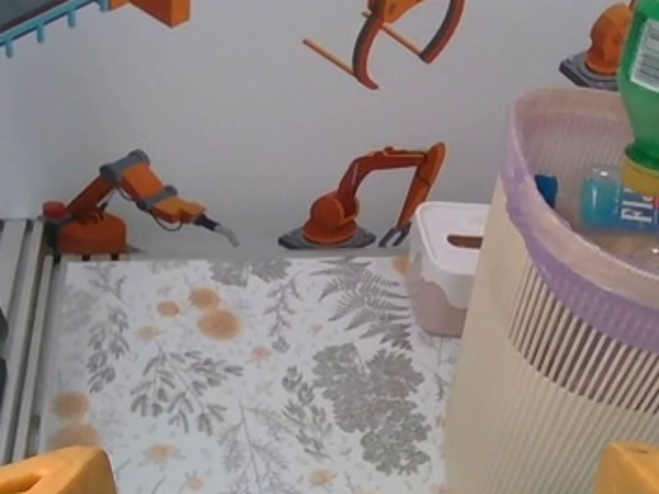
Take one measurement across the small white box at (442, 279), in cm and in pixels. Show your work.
Actual span ≈ 14.5 cm
Edge pixels: (435, 334), (453, 203)
Apparent span = sqrt((453 - 435)^2 + (334 - 203)^2) = 132 px
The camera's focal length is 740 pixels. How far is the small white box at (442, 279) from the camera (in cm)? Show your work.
Distance from the camera = focal length * actual span / apparent span = 740 * 14.5 / 132 = 81.3 cm
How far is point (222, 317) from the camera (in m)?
0.731
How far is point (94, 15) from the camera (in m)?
0.699
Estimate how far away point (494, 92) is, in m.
0.855
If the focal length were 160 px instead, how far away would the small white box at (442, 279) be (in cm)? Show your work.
Distance from the camera = focal length * actual span / apparent span = 160 * 14.5 / 132 = 17.6 cm
